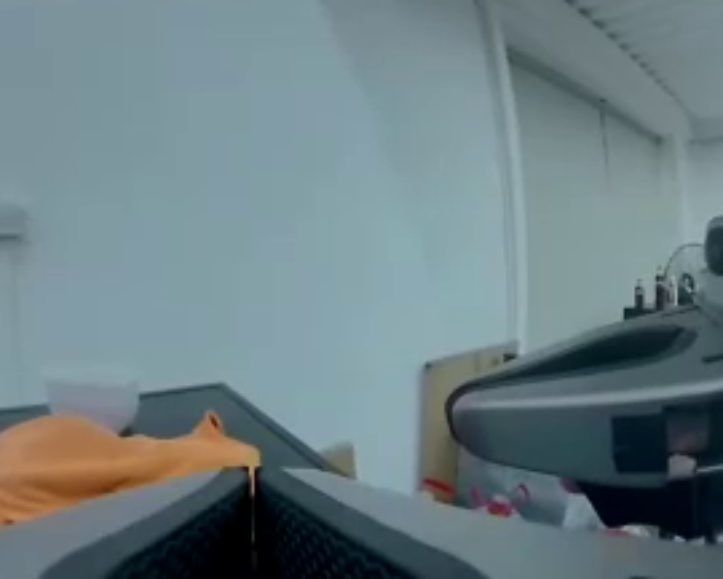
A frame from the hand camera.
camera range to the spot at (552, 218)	2.37 m
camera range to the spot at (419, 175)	1.54 m
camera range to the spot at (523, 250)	1.93 m
